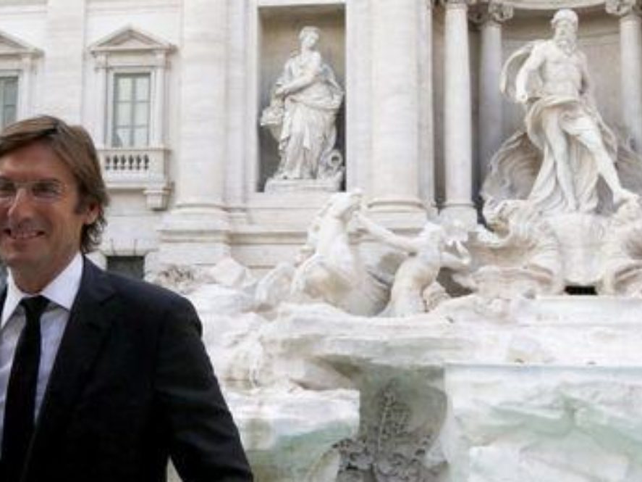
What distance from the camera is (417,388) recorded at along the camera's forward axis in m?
11.3

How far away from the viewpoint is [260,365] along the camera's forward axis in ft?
35.8

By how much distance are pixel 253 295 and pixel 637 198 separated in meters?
6.07

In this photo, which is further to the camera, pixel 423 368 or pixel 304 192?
pixel 304 192

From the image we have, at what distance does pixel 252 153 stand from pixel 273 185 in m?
0.73

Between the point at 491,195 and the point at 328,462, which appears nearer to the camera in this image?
the point at 328,462

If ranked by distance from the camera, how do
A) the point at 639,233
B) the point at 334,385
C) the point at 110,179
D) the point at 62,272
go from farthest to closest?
the point at 110,179
the point at 639,233
the point at 334,385
the point at 62,272

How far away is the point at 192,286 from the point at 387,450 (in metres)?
4.75

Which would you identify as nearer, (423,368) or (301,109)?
(423,368)

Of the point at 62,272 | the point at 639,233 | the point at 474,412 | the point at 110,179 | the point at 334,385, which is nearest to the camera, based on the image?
the point at 62,272

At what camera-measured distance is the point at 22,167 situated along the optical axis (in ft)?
7.34

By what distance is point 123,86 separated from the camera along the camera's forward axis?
18265 millimetres

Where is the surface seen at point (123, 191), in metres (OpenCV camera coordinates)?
(-3.44, -0.86, 17.53)

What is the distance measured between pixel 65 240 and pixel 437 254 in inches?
462

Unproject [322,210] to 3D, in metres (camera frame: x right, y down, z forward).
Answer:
(0.02, -0.42, 14.00)

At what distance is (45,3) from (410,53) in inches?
276

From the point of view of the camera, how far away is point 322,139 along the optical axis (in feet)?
56.4

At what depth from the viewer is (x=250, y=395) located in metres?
9.97

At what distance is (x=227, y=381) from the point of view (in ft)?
36.5

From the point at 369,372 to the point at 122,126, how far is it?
8913 millimetres

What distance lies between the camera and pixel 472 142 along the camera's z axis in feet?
59.2

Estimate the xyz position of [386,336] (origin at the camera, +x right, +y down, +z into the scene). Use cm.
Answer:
(68, 101, 1067)

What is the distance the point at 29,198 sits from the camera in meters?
2.22
